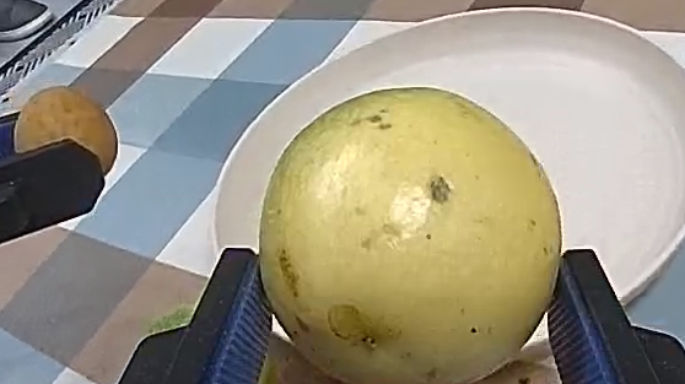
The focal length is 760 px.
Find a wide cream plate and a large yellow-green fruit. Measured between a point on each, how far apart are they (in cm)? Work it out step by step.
Wide cream plate: pixel (607, 108), depth ≈ 31.3 cm
Large yellow-green fruit: pixel (409, 247), depth ≈ 9.5 cm
Gap across the image ≈ 8.5 cm
Depth gap = 31.3 - 9.5 = 21.8 cm
Total distance = √(gap across the image² + depth gap²) = √(8.5² + 21.8²) = 23.4 cm
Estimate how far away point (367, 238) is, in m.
0.096
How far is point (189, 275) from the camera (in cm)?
30.1
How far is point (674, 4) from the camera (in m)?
0.374
